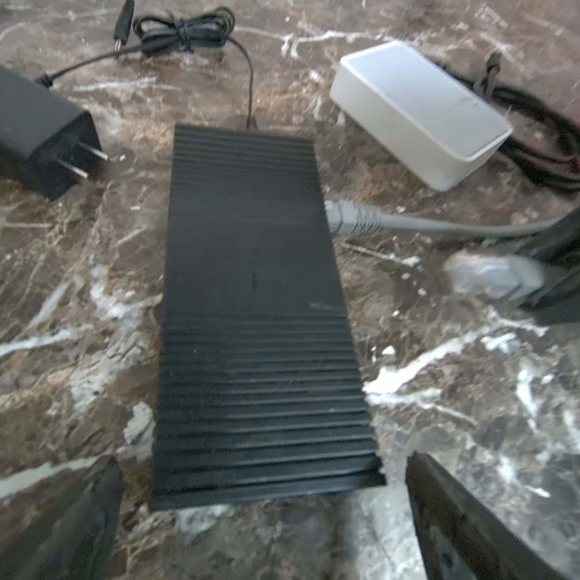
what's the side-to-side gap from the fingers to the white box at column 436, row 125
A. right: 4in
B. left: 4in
A. right: 4in
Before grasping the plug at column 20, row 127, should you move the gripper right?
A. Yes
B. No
B. No
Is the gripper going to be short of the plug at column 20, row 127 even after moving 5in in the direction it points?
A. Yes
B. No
B. No
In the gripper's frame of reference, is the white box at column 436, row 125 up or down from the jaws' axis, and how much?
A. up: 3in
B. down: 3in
A. up: 3in
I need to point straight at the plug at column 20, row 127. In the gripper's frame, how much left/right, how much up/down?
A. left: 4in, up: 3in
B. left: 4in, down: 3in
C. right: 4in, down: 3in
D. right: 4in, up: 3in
A. left: 4in, up: 3in
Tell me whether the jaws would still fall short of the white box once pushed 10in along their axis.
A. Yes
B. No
B. No
